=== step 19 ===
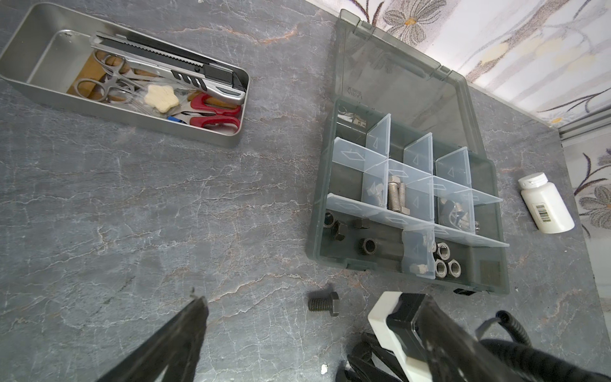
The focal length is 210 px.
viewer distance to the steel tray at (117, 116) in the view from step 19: 21 centimeters
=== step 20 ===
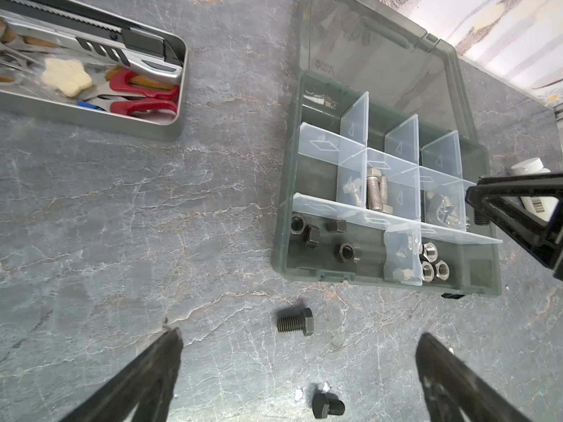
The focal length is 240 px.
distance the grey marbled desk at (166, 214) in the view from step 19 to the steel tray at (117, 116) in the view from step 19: 10 centimeters
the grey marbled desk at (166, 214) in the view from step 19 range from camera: 22 centimeters
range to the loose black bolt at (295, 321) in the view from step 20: 22 centimeters
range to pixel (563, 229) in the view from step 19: 39 centimeters
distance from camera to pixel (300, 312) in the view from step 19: 24 centimeters
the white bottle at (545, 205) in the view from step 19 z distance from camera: 40 centimeters
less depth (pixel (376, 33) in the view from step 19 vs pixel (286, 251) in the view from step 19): pixel (286, 251) in the view from step 19
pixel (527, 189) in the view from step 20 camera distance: 17 centimeters
